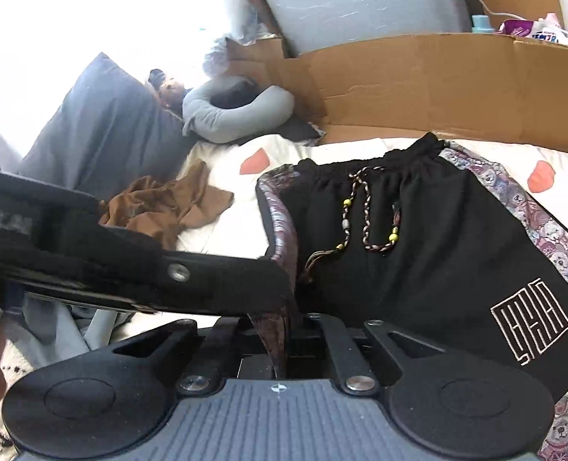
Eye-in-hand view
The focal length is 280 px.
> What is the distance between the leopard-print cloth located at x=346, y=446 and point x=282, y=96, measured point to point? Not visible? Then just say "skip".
skip
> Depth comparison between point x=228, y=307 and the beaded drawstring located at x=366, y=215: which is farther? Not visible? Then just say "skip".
The beaded drawstring located at x=366, y=215
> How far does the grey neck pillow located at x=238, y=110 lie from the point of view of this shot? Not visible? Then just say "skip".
Around 66.2 cm
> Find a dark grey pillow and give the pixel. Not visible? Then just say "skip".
x=101, y=129
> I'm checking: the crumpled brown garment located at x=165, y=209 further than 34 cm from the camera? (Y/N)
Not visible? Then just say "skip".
Y
